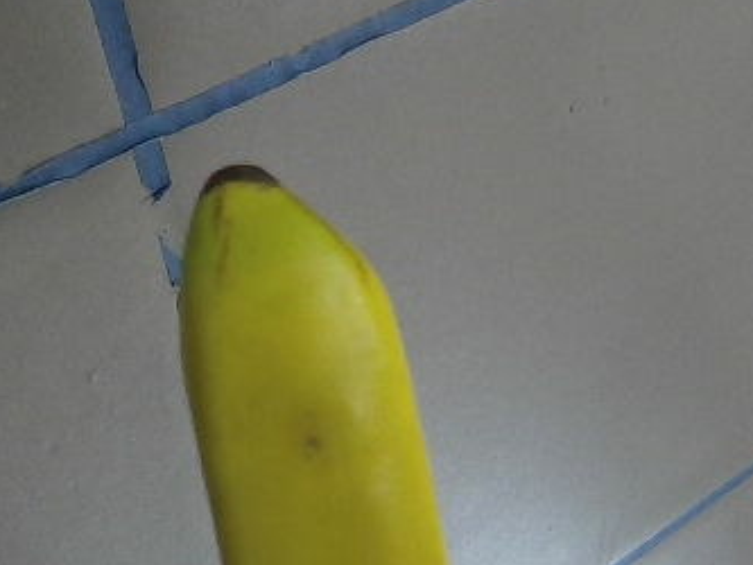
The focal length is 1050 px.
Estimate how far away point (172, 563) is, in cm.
41.8
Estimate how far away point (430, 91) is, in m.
0.40
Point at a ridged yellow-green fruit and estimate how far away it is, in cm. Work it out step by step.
Position in the image: (297, 378)
Endpoints: (205, 474), (421, 435)
Size in pixels = sqrt((421 - 205)^2 + (474 - 435)^2) = 219 px
True size ≈ 3.2 cm
Distance from the camera = focal length * true size / size in pixels = 1050 * 3.2 / 219 = 15.3 cm
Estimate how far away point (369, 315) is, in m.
0.15
